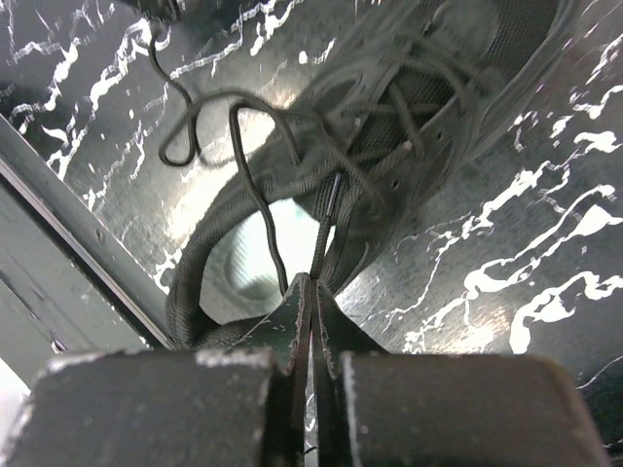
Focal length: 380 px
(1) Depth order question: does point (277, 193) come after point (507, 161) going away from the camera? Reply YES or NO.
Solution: NO
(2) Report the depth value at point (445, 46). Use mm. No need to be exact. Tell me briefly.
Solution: The scene depth at point (445, 46) is 166 mm.
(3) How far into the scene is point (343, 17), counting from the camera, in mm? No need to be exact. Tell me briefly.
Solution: Point (343, 17) lies at roughly 241 mm from the camera.
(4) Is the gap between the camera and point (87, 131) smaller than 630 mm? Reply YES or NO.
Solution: YES
